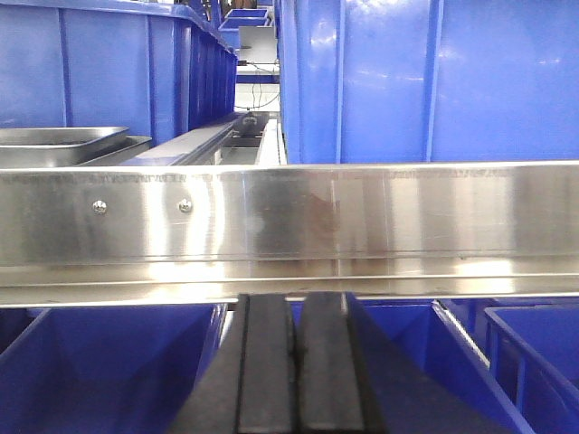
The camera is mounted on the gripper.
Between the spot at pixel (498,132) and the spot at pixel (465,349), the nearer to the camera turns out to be the spot at pixel (498,132).
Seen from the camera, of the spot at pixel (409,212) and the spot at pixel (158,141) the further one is the spot at pixel (158,141).
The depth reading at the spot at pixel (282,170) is 29.5 cm.
